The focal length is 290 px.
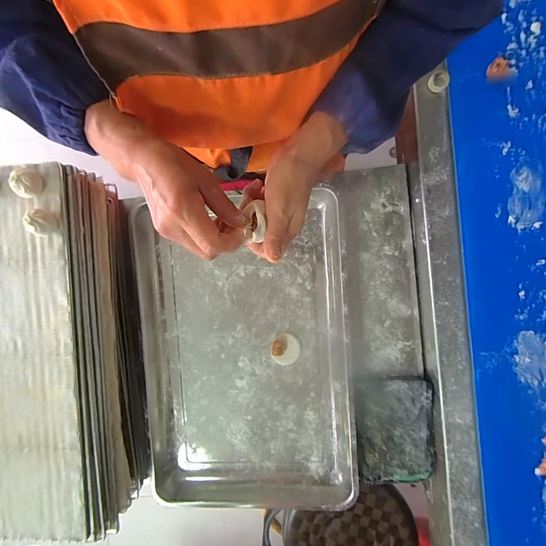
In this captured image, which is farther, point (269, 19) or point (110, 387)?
point (110, 387)

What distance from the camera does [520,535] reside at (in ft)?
1.60

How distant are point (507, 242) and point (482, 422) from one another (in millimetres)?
304

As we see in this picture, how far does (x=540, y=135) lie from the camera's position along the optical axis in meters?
0.46

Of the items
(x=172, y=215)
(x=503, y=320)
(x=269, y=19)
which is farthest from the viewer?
(x=503, y=320)

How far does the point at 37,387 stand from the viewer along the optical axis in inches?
17.68

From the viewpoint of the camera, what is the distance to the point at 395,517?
68.5 centimetres

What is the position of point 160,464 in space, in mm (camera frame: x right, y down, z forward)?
(-224, 381, 576)

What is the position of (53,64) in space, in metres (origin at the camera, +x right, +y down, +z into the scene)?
(-0.182, -0.173, 0.241)

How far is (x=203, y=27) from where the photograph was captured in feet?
0.65

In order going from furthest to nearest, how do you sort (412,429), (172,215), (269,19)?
(412,429)
(172,215)
(269,19)

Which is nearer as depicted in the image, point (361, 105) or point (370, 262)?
point (361, 105)

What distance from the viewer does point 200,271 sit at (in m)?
0.58

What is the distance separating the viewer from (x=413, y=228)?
1.757 ft

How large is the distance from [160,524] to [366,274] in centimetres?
162.8

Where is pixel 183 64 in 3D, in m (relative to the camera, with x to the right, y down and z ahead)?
(-0.071, -0.167, 0.231)

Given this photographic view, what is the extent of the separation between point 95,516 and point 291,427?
1.134ft

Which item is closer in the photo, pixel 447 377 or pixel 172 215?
pixel 172 215

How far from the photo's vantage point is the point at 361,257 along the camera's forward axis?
553 mm

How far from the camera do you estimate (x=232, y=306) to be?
0.58 metres

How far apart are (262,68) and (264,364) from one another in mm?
483

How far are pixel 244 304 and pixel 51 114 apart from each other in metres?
0.40

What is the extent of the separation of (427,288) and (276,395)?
0.35 meters
